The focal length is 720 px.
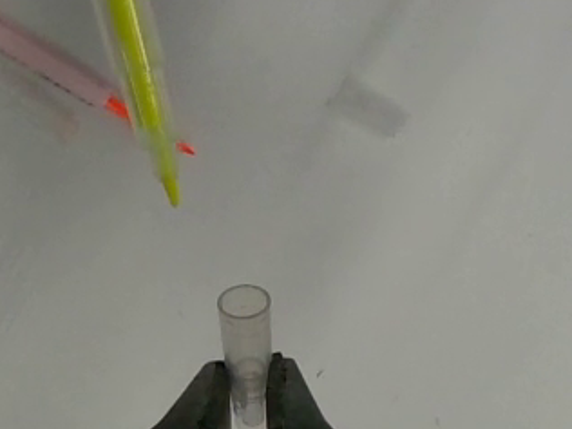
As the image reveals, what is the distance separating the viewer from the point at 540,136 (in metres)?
0.43

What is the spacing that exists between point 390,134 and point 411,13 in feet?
0.19

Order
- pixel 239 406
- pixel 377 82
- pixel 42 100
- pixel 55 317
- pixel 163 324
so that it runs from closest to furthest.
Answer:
pixel 239 406 → pixel 42 100 → pixel 55 317 → pixel 163 324 → pixel 377 82

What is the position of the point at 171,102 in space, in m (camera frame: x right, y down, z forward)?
(-0.046, -0.044, 0.290)

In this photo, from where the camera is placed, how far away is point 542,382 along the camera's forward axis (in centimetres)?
51.1

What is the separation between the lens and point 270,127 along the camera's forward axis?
0.32 m

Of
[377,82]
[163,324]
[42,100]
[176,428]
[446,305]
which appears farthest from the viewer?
[446,305]

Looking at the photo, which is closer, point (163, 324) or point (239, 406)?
point (239, 406)

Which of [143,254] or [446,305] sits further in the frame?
[446,305]

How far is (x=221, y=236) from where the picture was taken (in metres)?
0.32

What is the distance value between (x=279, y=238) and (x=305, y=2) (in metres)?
0.10

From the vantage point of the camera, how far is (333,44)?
0.33 meters

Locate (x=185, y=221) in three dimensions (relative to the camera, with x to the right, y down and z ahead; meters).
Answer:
(-0.043, 0.003, 0.308)

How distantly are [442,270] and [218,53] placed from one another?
0.19 m

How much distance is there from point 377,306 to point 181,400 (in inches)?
11.17

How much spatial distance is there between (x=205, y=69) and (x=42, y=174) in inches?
3.04

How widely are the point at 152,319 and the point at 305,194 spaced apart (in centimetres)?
9.2

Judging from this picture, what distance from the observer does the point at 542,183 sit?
441 millimetres

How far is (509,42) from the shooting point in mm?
389

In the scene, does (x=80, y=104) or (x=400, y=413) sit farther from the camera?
(x=400, y=413)

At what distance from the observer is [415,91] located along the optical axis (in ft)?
1.18

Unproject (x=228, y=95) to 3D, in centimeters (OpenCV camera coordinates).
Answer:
(-2.4, -4.9, 30.4)

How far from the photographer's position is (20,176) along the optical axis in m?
0.26
